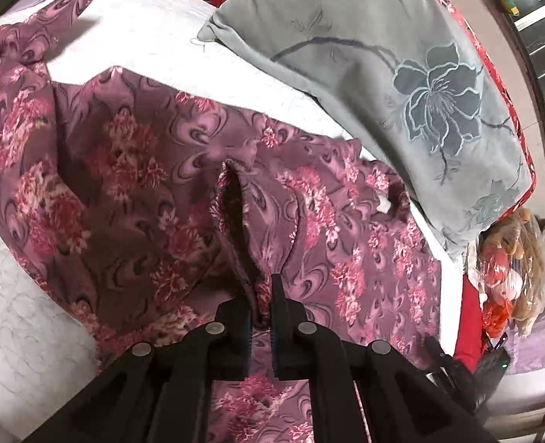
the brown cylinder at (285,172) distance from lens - not found
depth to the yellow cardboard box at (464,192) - no yellow cardboard box in view
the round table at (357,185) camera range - round table not visible
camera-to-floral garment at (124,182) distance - 5.0 in
